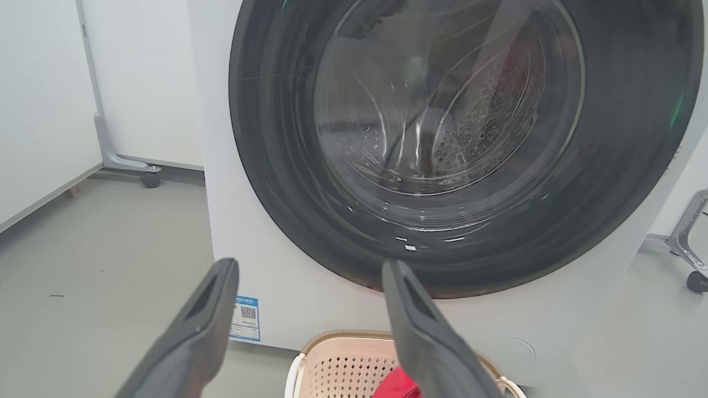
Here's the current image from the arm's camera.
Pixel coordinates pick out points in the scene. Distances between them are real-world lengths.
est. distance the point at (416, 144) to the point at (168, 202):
0.92 meters
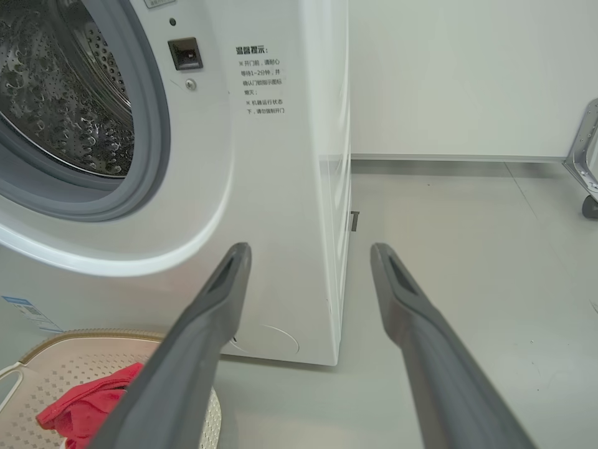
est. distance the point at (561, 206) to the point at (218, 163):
0.87 meters
